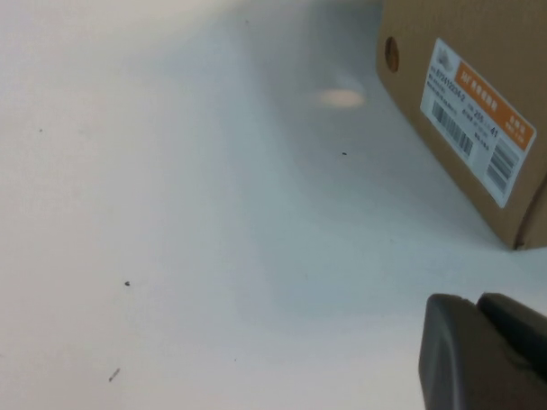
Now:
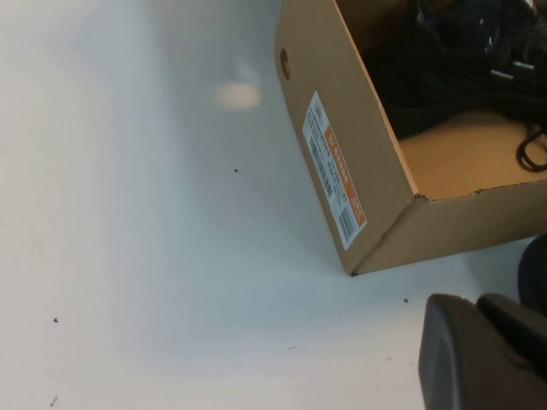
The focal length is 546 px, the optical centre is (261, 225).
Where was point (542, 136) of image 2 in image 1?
out of view
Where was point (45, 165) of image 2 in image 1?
[131, 147]
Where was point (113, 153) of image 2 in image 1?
[204, 139]
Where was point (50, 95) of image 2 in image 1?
[141, 96]
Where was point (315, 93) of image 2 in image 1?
[437, 41]
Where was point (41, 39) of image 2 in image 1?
[137, 60]
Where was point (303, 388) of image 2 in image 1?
hidden
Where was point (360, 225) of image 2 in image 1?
[524, 148]
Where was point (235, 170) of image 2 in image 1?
[343, 154]
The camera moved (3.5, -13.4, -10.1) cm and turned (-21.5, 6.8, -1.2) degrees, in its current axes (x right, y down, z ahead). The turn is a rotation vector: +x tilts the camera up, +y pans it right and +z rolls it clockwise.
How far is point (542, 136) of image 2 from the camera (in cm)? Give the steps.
Match in image 1: out of view, so can't triangulate
Depth ~ 47.6 cm
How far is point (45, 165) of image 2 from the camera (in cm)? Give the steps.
Match in image 1: (131, 147)
Lens distortion: small
Without the rotation = (131, 147) rotated by (21.5, -6.8, 1.2) degrees = (39, -98)
Parallax in y = -98 - 165 = -263 px
Pixels from centre = -98 - 225 = -323 px
Depth = (focal length * move down - pixels from centre * move ahead) / parallax = (546 * (-13.4) - (-323) * (-10.1)) / (-263) = (-7316.4 - 3262.3) / (-263) = -10578.7 / (-263) = 40.2 cm
